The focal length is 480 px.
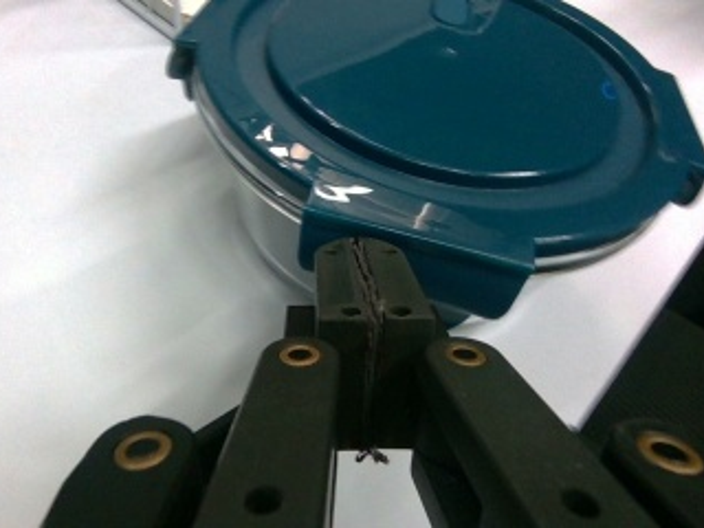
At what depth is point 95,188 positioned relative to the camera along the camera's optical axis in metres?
0.18

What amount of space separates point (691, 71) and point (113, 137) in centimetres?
34.8

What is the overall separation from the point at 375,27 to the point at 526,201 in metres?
0.09

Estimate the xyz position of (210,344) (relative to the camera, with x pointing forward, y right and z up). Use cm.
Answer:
(15.1, -4.6, -2.6)

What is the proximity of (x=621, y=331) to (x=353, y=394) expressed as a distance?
14.5 cm

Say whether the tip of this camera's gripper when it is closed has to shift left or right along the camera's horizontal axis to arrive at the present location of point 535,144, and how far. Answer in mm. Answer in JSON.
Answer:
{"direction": "right", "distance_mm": 47}

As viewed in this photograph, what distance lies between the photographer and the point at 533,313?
0.18 metres

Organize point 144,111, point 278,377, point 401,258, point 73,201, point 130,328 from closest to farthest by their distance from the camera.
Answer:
point 278,377 → point 401,258 → point 130,328 → point 73,201 → point 144,111

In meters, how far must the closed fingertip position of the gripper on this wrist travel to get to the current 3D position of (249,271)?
0.07

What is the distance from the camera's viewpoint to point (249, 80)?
122mm

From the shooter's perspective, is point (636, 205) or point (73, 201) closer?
point (636, 205)

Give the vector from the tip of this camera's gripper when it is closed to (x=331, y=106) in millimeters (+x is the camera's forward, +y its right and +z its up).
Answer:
(4, -5, 46)

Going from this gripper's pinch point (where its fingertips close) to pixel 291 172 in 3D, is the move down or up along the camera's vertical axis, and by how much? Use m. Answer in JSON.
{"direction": "up", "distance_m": 0.027}

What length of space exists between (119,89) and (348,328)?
204mm

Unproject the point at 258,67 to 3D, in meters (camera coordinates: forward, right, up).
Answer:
(0.129, -0.026, 0.054)

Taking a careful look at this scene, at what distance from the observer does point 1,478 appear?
0.384 feet

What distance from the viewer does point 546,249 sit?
10.5cm

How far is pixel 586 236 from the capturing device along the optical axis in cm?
10.7

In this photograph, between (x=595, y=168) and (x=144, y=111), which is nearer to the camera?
(x=595, y=168)

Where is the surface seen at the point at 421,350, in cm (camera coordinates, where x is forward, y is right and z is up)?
(7.8, 1.1, -1.4)

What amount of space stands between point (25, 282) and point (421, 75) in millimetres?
144

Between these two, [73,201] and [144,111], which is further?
[144,111]

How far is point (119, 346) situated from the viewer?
5.69 inches

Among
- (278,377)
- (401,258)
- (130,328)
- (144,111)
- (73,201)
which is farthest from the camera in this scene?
(144,111)

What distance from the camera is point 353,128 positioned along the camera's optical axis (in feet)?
0.37

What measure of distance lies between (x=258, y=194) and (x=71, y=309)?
83 millimetres

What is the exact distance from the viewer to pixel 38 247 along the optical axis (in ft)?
0.53
